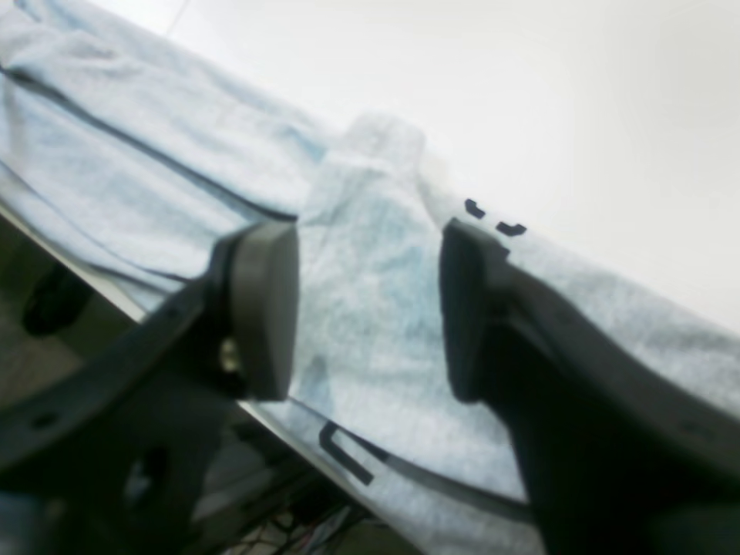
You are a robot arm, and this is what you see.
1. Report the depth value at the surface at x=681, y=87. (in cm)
21.8cm
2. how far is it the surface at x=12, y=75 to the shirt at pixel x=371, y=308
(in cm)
38.2cm
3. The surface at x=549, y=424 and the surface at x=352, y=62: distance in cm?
26.1cm
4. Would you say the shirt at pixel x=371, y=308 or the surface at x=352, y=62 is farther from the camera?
The surface at x=352, y=62
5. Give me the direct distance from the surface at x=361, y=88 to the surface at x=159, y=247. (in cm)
16.7cm
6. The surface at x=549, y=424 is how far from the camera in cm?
7.2cm
